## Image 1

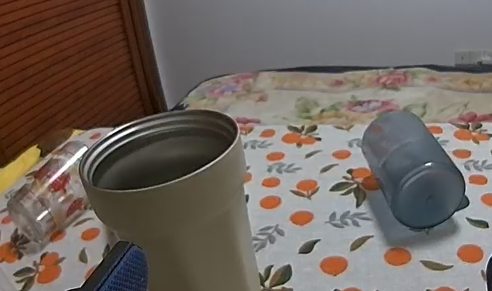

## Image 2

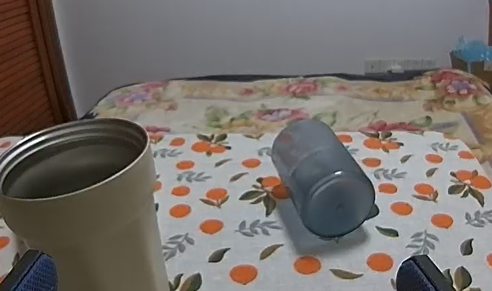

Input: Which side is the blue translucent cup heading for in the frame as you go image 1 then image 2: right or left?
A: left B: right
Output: A
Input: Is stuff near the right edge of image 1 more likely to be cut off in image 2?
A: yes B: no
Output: B
